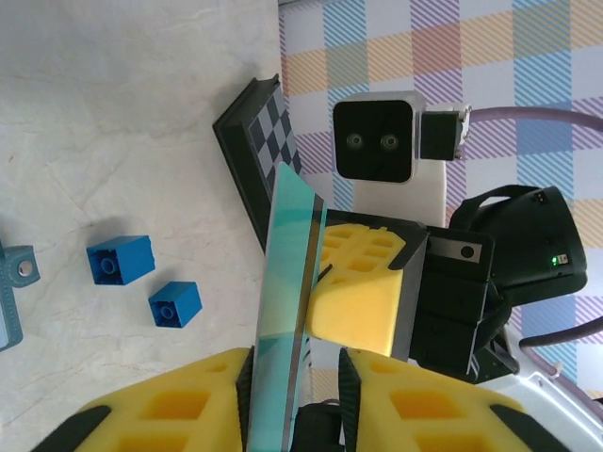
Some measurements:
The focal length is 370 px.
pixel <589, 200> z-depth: 63.4 cm
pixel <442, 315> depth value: 17.9 cm
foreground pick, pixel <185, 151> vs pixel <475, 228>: pixel <475, 228>
